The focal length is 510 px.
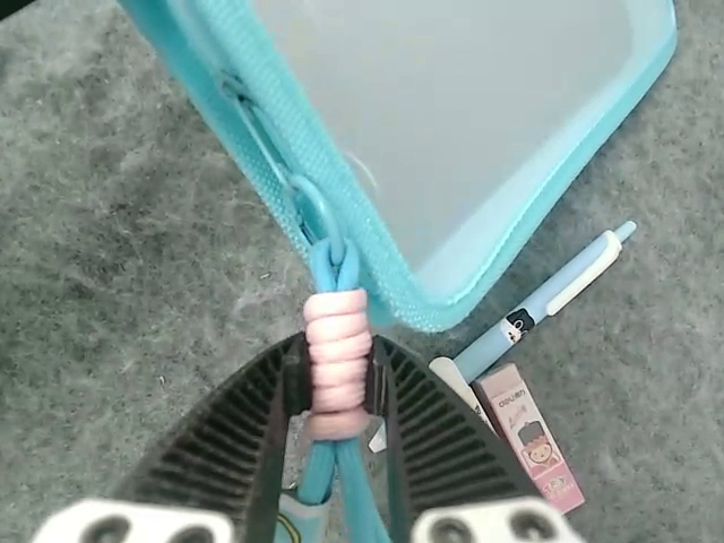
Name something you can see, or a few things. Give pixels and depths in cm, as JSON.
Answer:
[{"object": "blue-and-white ballpoint pen", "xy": [554, 292], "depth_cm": 20.7}, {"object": "pink eraser box", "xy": [531, 439], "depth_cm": 19.3}]

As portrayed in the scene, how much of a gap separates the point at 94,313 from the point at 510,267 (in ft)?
0.53

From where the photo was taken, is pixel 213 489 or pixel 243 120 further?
pixel 243 120

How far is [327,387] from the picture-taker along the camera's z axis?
0.12 m

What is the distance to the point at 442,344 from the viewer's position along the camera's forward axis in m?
0.21

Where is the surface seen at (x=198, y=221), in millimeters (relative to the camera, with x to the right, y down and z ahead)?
(-67, -19, 195)

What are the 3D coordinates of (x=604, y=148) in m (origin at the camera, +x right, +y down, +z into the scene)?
(0.104, -0.055, 0.230)

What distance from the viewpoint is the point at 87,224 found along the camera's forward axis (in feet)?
0.62

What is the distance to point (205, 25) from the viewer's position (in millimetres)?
105

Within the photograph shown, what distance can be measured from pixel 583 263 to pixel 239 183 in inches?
5.63

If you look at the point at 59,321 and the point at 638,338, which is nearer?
the point at 59,321

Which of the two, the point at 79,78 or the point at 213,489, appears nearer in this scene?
the point at 213,489

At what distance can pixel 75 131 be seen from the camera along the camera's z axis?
0.629 ft

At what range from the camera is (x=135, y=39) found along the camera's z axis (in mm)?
199

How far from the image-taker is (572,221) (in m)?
0.22

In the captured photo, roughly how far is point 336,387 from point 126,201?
0.405ft

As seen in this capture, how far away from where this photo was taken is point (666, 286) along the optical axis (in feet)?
0.74

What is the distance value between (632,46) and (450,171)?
0.453 ft
